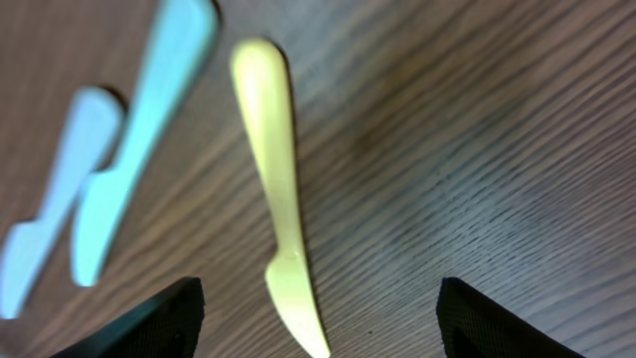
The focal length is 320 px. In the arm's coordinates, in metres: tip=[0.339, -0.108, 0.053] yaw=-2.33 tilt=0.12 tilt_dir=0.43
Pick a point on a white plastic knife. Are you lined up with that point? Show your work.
White plastic knife: at (95, 113)
Spot straight below the gripper: (330, 202)
Error right in the picture ≈ -0.110 m
Error up in the picture ≈ 0.039 m
Picture right, in the arm's axes = (cos(yaw), sin(yaw)) = (cos(-2.33), sin(-2.33)) = (-0.688, -0.725)
Picture up, in the arm's axes = (-sin(yaw), cos(yaw)) = (0.725, -0.688)
Move = error right × picture right + error up × picture up = -0.110 × (-0.688, -0.725) + 0.039 × (0.725, -0.688) = (0.104, 0.053) m
Target = tip + move = (0.339, -0.108) + (0.104, 0.053) = (0.443, -0.055) m
Length of the move = √(0.104² + 0.053²) = 0.117 m
Lined up (within 0.02 m)? 0.117 ≥ 0.02, so no
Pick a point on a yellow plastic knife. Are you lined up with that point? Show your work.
Yellow plastic knife: at (259, 70)
Spot straight below the gripper: (330, 202)
Error right in the picture ≈ -0.030 m
Error up in the picture ≈ 0.059 m
Picture right, in the arm's axes = (cos(yaw), sin(yaw)) = (cos(-2.33), sin(-2.33)) = (-0.688, -0.725)
Picture up, in the arm's axes = (-sin(yaw), cos(yaw)) = (0.725, -0.688)
Move = error right × picture right + error up × picture up = -0.030 × (-0.688, -0.725) + 0.059 × (0.725, -0.688) = (0.063, -0.019) m
Target = tip + move = (0.339, -0.108) + (0.063, -0.019) = (0.402, -0.127) m
Length of the move = √(0.063² + (-0.019)²) = 0.066 m
Lined up (within 0.02 m)? 0.066 ≥ 0.02, so no
